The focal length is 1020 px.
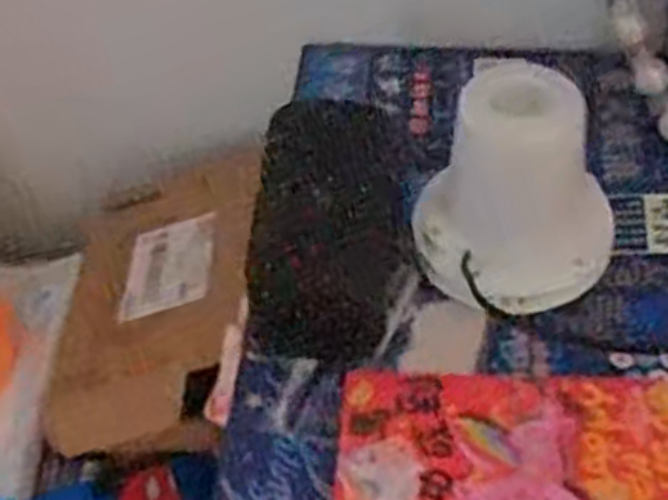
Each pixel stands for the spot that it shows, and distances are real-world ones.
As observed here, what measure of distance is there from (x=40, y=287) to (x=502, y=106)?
0.335m

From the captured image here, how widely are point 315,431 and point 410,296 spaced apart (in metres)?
0.091

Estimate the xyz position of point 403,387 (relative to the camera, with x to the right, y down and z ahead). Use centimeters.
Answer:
(3.3, 6.6, 48.2)

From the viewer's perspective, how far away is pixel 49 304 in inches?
25.81

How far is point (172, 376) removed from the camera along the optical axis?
589 mm

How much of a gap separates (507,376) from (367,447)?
0.078 metres

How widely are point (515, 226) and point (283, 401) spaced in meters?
0.141

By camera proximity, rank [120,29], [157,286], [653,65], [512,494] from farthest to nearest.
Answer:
[120,29]
[157,286]
[653,65]
[512,494]

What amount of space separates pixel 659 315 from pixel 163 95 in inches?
15.99

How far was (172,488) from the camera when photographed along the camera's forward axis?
578 mm

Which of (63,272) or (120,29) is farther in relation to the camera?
(120,29)

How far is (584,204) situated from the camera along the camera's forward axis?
0.509 metres

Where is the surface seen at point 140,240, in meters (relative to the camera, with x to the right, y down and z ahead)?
(-0.122, -0.005, 0.662)

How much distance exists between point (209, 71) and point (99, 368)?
0.252 m

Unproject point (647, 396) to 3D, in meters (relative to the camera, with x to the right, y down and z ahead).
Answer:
(0.148, 0.069, 0.469)

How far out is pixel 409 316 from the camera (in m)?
0.513

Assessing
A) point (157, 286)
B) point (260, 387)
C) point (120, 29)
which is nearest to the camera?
point (260, 387)

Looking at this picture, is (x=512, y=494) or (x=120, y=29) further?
(x=120, y=29)

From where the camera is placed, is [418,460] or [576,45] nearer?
[418,460]

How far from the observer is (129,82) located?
75.5 cm

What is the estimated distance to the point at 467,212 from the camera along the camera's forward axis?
49.8 cm

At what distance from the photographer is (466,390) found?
0.479 m

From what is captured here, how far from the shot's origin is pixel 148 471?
580 millimetres
